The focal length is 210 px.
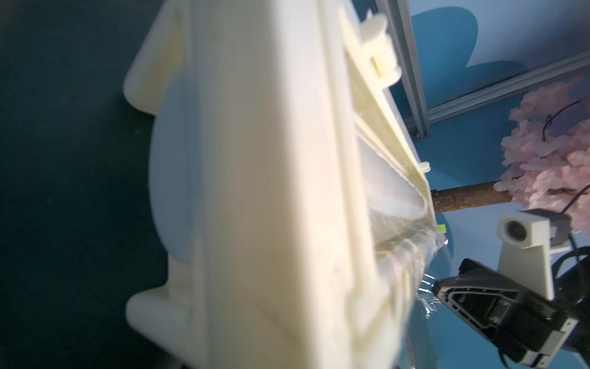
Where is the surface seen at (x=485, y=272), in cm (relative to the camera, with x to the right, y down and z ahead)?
(22.8, 8.8, 24.4)

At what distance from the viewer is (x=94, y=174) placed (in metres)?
0.066

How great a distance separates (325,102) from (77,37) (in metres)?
0.086

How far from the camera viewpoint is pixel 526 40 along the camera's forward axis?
1.309 ft

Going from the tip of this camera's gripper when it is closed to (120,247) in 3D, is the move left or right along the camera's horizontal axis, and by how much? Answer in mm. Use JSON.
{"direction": "left", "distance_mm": 58}

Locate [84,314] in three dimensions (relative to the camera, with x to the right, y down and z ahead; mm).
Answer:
(-61, 34, 61)

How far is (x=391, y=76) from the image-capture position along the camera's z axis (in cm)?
7.6

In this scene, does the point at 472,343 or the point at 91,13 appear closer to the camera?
the point at 91,13

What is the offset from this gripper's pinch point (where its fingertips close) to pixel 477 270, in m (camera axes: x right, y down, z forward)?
(0.225, 0.038, 0.155)

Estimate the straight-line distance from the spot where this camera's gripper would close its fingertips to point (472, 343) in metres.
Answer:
0.788

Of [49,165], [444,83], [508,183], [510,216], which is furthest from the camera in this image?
[444,83]

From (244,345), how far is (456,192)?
2.011 feet

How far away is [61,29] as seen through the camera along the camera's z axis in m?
0.065

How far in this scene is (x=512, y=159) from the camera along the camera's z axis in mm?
439

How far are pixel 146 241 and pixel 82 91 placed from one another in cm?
5.0

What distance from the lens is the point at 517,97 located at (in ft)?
1.787

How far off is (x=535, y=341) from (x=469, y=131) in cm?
56.8

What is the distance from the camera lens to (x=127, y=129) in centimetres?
7.6

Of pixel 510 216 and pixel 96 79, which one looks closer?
pixel 96 79

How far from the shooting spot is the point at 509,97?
0.548 m

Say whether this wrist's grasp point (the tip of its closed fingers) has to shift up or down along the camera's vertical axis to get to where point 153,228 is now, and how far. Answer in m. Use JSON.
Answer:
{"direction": "up", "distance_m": 0.038}

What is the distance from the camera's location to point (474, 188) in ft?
1.579

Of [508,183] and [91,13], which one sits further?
[508,183]

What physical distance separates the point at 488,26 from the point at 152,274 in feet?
1.841

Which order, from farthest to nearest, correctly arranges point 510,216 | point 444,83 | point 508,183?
point 444,83
point 508,183
point 510,216

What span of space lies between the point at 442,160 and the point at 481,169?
0.306 feet

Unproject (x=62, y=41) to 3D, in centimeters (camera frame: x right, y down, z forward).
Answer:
(-7.2, -4.4, 6.5)
